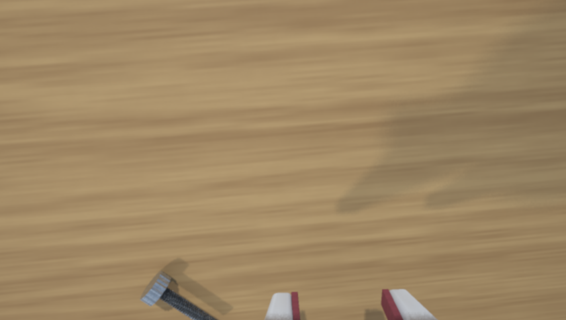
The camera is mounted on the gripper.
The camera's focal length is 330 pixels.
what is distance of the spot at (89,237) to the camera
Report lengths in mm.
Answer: Approx. 149 mm.
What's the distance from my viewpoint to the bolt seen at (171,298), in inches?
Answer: Approx. 6.0 in.
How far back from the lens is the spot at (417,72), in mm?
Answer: Approx. 136 mm.
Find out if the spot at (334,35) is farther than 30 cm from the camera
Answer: No.
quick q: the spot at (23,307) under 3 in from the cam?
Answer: No.
